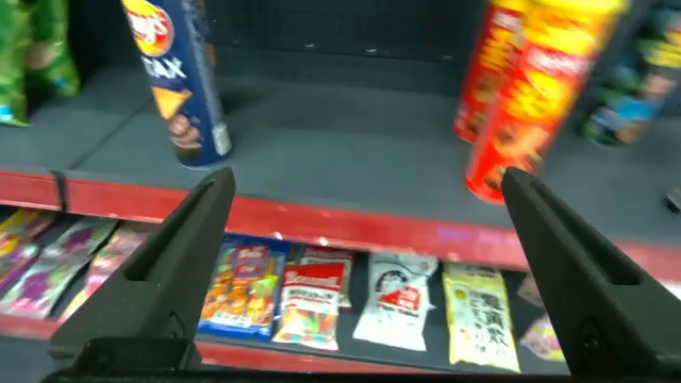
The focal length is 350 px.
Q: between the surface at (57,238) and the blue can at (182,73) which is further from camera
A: surface at (57,238)
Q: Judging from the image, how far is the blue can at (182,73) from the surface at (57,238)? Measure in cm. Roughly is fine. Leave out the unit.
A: 78
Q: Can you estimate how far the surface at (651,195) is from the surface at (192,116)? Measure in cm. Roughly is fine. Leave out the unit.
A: 56
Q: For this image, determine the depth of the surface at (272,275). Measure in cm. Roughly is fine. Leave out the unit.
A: 77
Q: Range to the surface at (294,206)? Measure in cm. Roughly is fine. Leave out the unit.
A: 38
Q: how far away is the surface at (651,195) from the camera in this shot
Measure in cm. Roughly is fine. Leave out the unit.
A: 43
